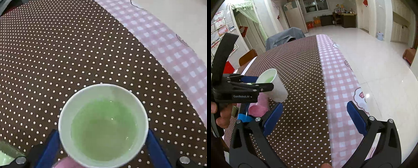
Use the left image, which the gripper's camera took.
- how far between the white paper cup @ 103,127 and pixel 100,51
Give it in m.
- roughly 0.154 m
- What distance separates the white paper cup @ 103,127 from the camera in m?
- I'd say 0.139 m.
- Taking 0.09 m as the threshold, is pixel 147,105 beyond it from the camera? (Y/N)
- Y
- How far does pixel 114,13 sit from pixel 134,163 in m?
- roughly 0.311 m
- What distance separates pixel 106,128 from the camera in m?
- Maybe 0.138 m.
